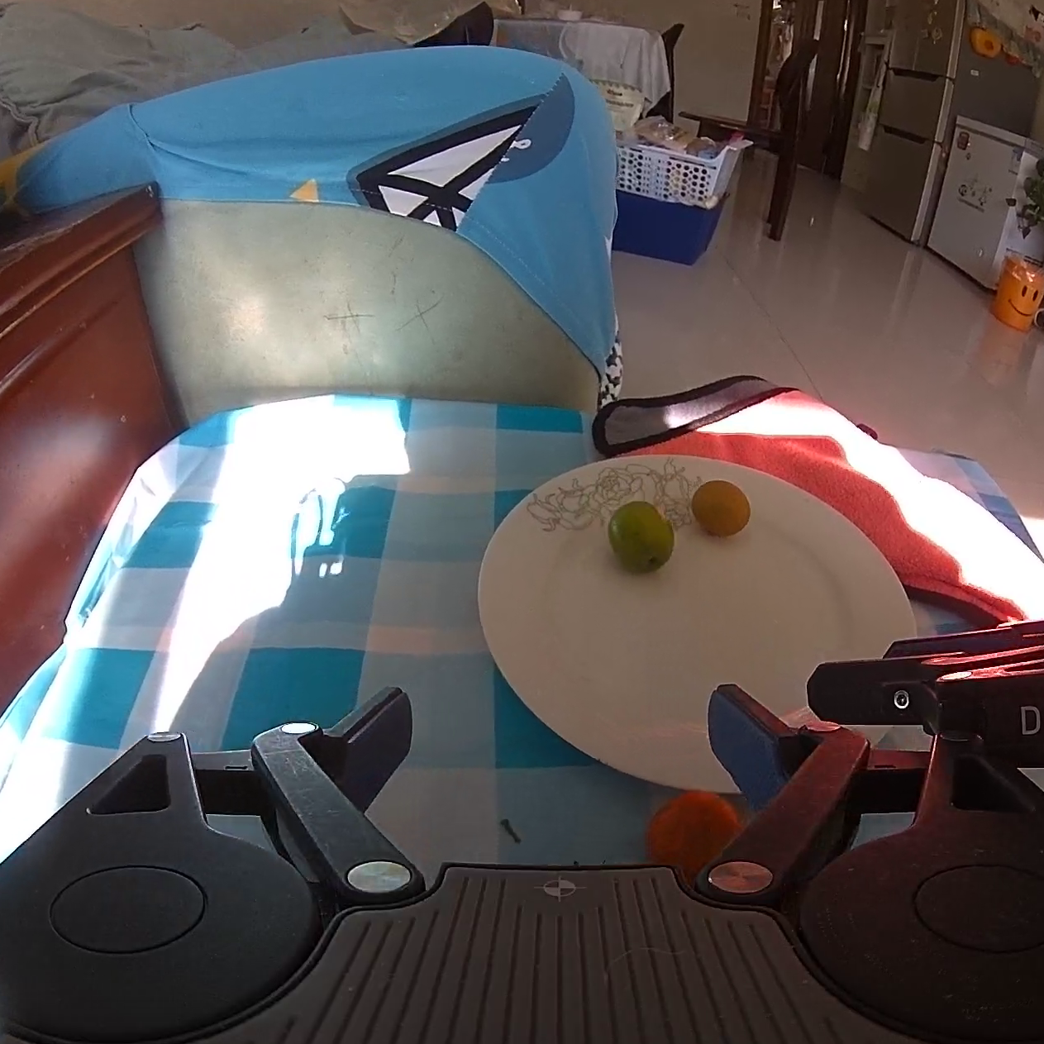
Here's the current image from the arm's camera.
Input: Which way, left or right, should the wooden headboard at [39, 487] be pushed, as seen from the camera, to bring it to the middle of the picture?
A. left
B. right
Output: B
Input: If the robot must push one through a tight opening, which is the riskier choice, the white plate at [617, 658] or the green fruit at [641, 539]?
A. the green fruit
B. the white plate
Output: B
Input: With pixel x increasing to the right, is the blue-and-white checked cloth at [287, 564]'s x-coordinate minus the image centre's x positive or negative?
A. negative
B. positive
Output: A
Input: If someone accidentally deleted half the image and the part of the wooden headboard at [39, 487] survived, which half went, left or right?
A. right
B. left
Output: A
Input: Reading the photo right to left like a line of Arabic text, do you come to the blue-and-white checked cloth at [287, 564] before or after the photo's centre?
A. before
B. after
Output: B
